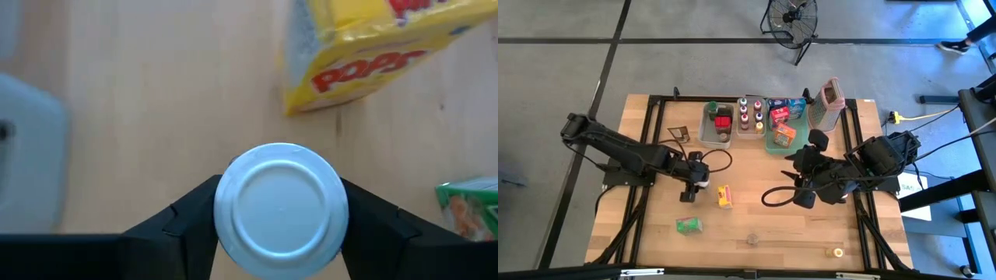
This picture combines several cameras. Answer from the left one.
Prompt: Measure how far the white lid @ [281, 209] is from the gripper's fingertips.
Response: 0.028m

